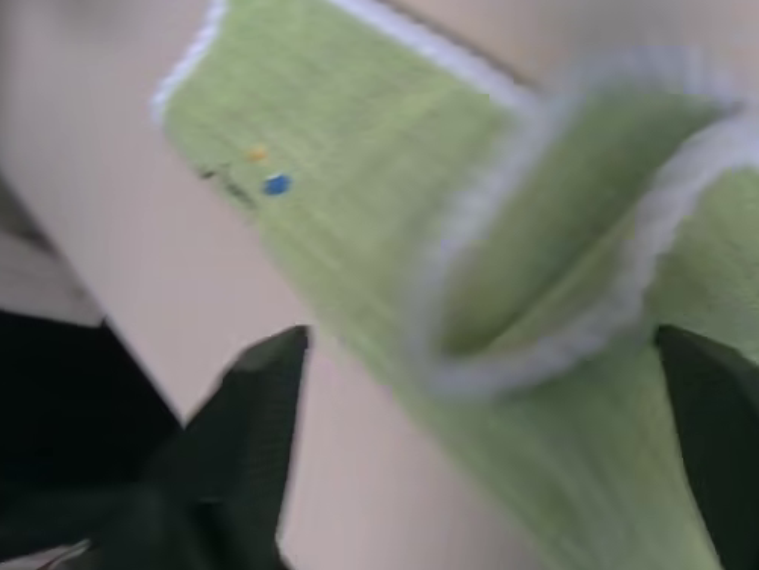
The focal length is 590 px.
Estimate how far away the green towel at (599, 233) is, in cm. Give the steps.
Actual size ~ 15.6 cm
Edge pixels: (409, 411), (745, 99)
Apparent size = sqrt((745 - 409)**2 + (411 - 99)**2) = 459 px
Distance = focal length * actual size / apparent size = 590 * 15.6 / 459 = 20.1 cm
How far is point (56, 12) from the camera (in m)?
0.40
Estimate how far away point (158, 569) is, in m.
0.07
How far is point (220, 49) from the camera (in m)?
0.30
